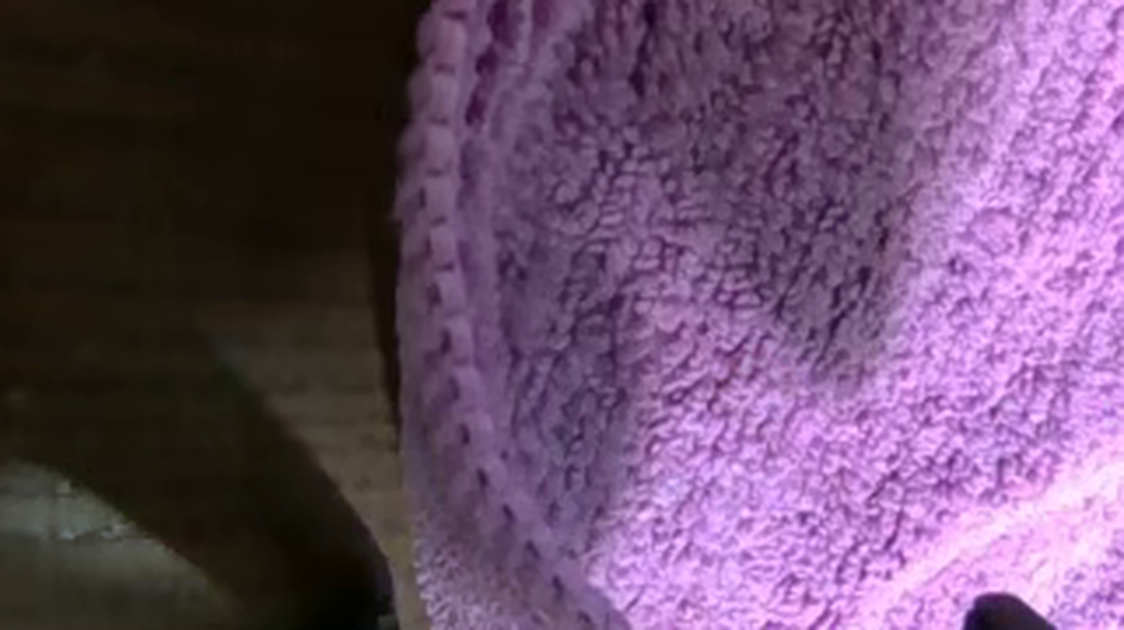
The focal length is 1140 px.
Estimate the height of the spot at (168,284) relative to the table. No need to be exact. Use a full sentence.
Relative to the table, the height of the spot at (168,284) is 0 mm.
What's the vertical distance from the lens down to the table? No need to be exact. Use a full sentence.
The camera is 69 mm above the table.
